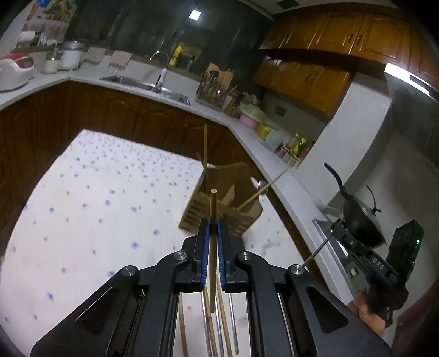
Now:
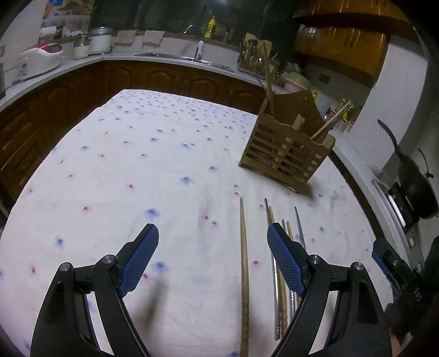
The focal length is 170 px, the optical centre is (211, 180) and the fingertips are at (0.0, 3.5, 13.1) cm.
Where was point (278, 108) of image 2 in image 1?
[214, 179]
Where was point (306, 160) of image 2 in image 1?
[234, 225]
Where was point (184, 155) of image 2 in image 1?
[133, 219]
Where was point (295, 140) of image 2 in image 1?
[224, 212]
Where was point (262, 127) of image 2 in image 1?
[196, 202]
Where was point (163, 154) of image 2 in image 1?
[116, 219]
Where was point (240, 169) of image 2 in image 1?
[179, 230]
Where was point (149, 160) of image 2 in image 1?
[104, 225]
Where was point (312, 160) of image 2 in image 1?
[240, 225]
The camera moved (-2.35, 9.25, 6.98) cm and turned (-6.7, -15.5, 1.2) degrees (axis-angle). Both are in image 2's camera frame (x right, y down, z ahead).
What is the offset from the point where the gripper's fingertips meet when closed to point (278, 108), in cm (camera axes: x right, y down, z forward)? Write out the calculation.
Same point in image 1: (214, 179)
Lens distortion: too large to triangulate
Depth by eye ~ 28.7 cm
Right of the camera ~ 12.8 cm
Down from the camera ~ -13.9 cm
Offset = (right, down, depth) - fingertips = (12.8, -13.9, 28.7) - (0.0, 3.5, 13.1) = (12.8, -17.4, 15.6) cm
Between the fingers? no
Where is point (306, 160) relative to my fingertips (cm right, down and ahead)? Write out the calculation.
Same point in image 1: (234, 225)
Lens distortion: too large to triangulate
Depth by eye ~ 27.4 cm
Right of the camera ~ 17.4 cm
Down from the camera ~ -3.7 cm
Offset = (right, down, depth) - fingertips = (17.4, -3.7, 27.4) - (0.0, 3.5, 13.1) = (17.4, -7.2, 14.3) cm
Between the fingers? no
